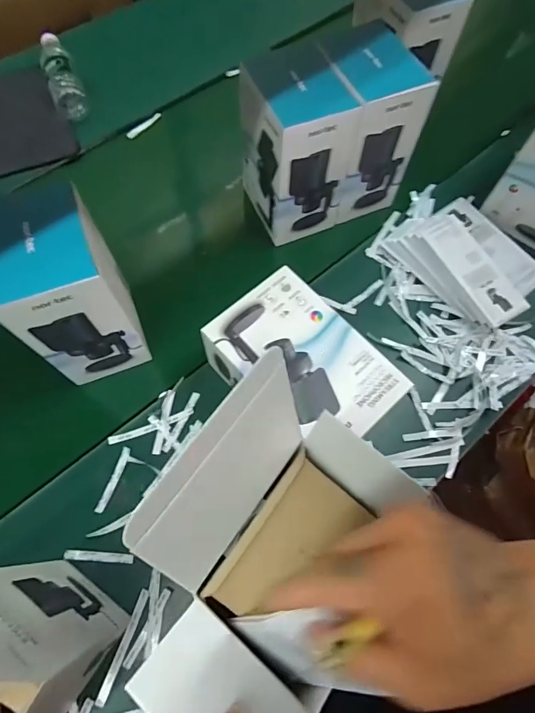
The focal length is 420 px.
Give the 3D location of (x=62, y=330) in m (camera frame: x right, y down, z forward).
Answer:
(-0.242, -0.030, 0.496)

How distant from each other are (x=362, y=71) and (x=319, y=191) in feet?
0.529

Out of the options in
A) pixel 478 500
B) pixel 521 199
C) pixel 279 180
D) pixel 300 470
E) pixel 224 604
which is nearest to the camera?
pixel 224 604

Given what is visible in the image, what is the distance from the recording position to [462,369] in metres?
0.646

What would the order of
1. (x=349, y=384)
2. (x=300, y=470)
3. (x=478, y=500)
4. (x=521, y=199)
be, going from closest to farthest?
(x=300, y=470) < (x=349, y=384) < (x=521, y=199) < (x=478, y=500)

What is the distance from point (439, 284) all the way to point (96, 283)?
51.8 centimetres

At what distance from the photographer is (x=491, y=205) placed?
0.734m

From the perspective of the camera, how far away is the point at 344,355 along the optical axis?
52.4 centimetres

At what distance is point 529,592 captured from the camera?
0.185 metres

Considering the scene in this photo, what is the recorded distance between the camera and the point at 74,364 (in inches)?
23.08

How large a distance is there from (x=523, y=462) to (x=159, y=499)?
866 millimetres

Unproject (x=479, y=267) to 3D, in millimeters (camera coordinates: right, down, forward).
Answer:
(339, -143, 672)

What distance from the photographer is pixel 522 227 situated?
0.729 m

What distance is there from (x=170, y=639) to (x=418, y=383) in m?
0.494

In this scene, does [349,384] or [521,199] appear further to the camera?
[521,199]

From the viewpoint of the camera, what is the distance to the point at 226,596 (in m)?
0.316

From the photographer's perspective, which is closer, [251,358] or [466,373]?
[251,358]

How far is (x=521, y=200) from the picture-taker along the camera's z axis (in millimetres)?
705

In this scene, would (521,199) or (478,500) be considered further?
(478,500)

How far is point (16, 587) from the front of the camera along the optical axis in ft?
1.232

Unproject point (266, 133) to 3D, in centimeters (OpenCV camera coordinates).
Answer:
(-0.1, -30.5, 57.6)

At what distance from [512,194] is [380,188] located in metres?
0.218

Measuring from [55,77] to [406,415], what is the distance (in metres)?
0.910
